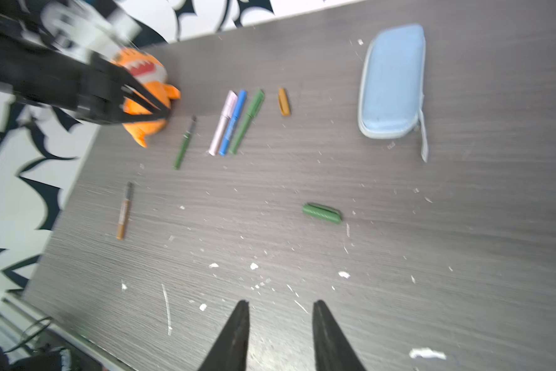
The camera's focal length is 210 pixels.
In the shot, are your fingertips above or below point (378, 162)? below
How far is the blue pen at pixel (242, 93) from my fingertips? about 17.0 in
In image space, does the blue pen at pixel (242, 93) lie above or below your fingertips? above
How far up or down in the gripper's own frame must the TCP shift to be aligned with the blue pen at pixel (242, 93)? up 2.3 in
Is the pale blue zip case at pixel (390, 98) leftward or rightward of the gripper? right
